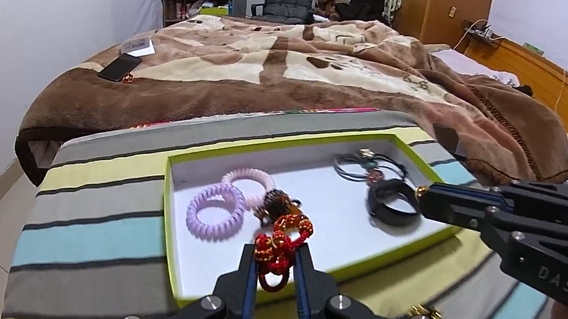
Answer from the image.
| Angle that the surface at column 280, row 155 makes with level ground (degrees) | 72 |
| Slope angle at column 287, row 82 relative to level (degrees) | 2 |
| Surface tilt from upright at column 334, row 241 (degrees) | 88 |
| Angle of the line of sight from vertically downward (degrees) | 54 |
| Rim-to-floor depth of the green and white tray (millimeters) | 30 |
